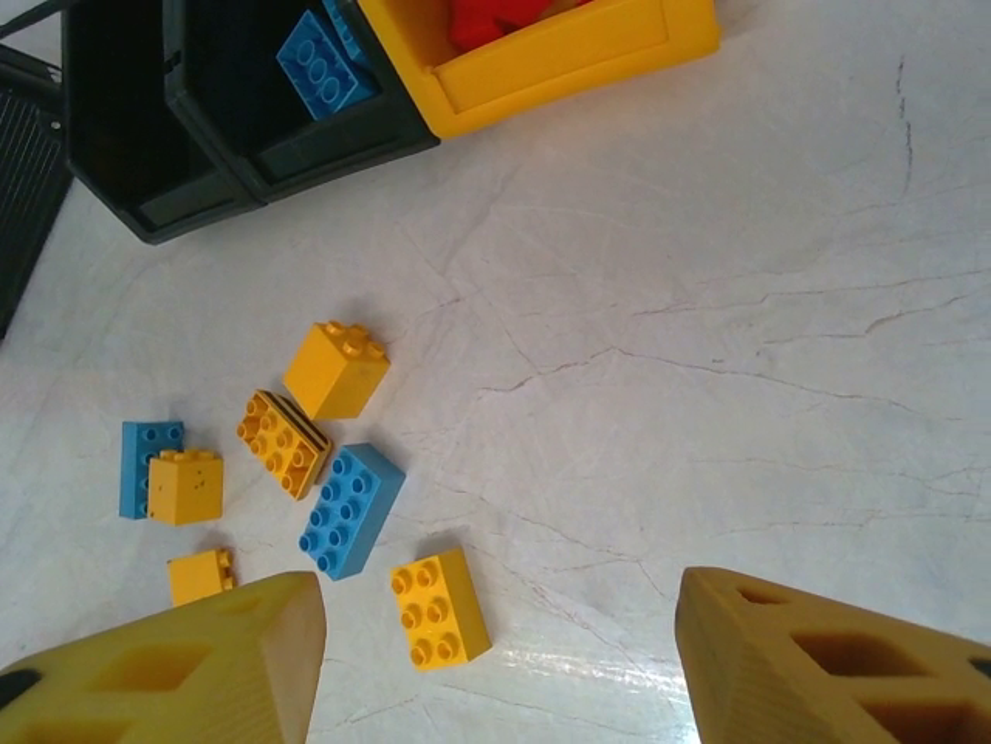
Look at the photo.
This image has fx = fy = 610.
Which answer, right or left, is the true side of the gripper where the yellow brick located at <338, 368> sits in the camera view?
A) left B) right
A

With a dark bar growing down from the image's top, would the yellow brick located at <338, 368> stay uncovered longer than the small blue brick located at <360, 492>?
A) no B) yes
A

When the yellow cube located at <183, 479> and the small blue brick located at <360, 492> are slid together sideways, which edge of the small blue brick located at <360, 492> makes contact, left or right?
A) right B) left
B

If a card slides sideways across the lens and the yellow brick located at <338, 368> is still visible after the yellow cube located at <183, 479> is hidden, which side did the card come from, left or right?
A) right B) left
B

